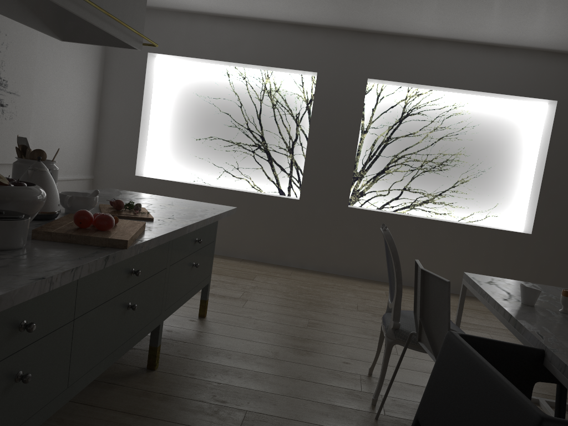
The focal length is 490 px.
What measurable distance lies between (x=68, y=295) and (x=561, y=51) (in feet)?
15.3

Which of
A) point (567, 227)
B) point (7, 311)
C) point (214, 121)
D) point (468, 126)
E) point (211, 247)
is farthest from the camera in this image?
point (214, 121)

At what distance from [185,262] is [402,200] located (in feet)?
10.5

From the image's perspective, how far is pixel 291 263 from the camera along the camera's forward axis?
5012 millimetres

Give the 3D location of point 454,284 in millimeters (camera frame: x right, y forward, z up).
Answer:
(1667, 4824, -699)

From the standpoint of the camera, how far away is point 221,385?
2.28 m

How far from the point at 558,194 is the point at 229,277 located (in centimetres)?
316

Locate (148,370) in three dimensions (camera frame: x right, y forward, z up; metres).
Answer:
(-0.64, 2.33, -0.75)

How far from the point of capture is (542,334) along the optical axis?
1764 mm

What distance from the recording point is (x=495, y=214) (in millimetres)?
5109

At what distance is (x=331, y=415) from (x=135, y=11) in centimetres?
198

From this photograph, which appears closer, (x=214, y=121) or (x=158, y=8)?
(x=158, y=8)

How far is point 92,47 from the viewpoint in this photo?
481cm

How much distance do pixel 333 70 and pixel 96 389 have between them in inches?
144

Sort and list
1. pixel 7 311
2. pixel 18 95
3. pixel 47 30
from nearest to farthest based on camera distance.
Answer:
pixel 7 311 → pixel 47 30 → pixel 18 95

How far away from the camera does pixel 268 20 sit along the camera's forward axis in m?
4.79

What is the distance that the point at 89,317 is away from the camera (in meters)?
1.60

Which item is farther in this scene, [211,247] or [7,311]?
[211,247]

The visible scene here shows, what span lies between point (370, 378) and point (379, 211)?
2.47 meters

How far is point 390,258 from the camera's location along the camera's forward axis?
7.56 feet

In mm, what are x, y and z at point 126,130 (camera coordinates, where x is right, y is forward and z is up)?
(-1631, 5103, 860)

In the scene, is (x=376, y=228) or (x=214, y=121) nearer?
(x=376, y=228)

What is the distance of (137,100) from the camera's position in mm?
5056
